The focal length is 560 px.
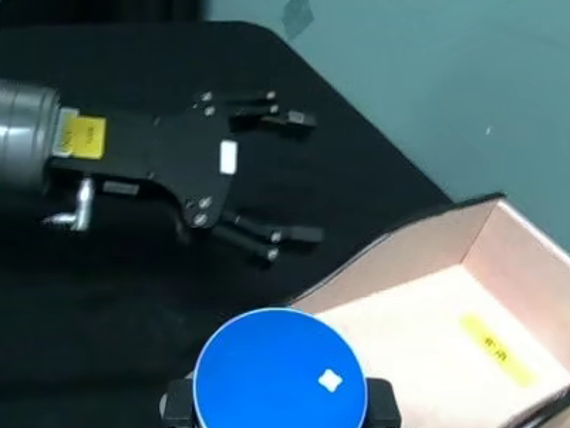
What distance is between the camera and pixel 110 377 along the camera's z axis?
1.124 feet

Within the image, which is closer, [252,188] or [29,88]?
[29,88]

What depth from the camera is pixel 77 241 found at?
42.3cm

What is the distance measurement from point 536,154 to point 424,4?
19.0cm

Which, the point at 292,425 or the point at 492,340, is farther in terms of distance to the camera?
the point at 492,340

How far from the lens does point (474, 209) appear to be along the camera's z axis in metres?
0.324

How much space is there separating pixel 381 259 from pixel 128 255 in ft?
0.683

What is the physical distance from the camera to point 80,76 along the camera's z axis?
61.0cm

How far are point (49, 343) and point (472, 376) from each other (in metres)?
0.257

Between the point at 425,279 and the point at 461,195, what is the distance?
25.2cm

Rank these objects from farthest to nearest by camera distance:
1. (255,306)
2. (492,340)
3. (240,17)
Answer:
1. (240,17)
2. (255,306)
3. (492,340)

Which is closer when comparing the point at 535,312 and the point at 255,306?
the point at 535,312

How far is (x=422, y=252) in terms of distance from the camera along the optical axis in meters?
0.326

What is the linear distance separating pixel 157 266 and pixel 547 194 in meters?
0.335

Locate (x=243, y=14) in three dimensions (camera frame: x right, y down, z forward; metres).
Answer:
(-0.066, -0.314, 0.883)

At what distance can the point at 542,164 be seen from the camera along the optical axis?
0.490m

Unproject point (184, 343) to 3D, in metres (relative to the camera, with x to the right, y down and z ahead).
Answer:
(-0.068, 0.087, 0.374)

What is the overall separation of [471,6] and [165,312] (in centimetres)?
38.6

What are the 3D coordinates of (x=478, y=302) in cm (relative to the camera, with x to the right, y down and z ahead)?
(11.6, 5.3, 34.3)

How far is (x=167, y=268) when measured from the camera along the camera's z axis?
423 mm

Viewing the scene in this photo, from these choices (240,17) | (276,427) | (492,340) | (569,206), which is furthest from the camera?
(240,17)

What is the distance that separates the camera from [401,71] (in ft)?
2.018

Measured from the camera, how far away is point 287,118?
0.341 metres
